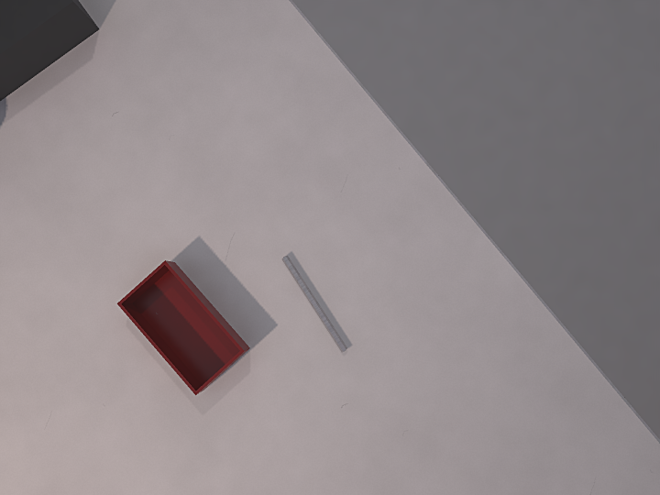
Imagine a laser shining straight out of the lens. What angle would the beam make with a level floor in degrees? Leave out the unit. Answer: 85
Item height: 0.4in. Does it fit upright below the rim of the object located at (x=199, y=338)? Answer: Yes.
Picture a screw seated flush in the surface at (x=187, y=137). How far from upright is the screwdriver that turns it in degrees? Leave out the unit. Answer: 0
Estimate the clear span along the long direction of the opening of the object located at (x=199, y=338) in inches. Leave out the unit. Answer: 2.7
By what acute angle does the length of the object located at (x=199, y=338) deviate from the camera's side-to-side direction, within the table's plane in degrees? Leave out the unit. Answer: 48
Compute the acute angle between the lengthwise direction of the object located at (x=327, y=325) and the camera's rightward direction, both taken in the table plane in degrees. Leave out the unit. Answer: 57
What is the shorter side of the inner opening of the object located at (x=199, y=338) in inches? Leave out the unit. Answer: 1.4
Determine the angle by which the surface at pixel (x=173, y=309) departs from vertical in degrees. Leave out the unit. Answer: 90
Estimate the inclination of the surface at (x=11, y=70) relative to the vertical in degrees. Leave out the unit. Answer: 0
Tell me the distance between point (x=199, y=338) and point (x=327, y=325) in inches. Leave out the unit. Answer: 3.2
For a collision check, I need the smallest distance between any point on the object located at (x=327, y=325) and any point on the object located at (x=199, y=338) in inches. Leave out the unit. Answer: 1.8
